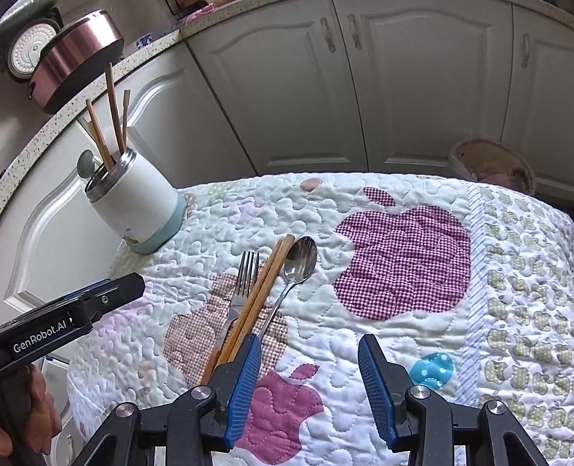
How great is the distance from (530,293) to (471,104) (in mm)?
673

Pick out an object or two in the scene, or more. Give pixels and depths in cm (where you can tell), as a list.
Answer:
- woven basket [493, 162]: 61.9 cm
- rice cooker [74, 58]
- fork [244, 279]: 24.9 cm
- jar [135, 201]: 28.6 cm

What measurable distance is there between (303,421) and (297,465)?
3.6 cm

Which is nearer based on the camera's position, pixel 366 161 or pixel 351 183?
pixel 351 183

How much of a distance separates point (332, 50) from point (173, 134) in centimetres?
49.4

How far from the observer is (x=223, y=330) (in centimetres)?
22.4

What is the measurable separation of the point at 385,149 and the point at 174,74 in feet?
2.33

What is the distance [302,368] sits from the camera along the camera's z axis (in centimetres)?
18.3

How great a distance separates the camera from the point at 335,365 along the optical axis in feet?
0.58

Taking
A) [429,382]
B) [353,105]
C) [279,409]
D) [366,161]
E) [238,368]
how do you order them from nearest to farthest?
[238,368]
[429,382]
[279,409]
[353,105]
[366,161]

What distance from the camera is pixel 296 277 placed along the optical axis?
0.769ft

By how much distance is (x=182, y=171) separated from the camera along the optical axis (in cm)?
73.2

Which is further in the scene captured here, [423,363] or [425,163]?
[425,163]

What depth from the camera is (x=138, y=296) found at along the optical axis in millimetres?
167

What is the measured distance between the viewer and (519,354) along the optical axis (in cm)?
12.5

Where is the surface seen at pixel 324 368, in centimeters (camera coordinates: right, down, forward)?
(2.7, 10.0, 17.8)

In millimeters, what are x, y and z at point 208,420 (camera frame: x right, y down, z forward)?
(-24, 54, 62)

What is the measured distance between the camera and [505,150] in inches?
22.85
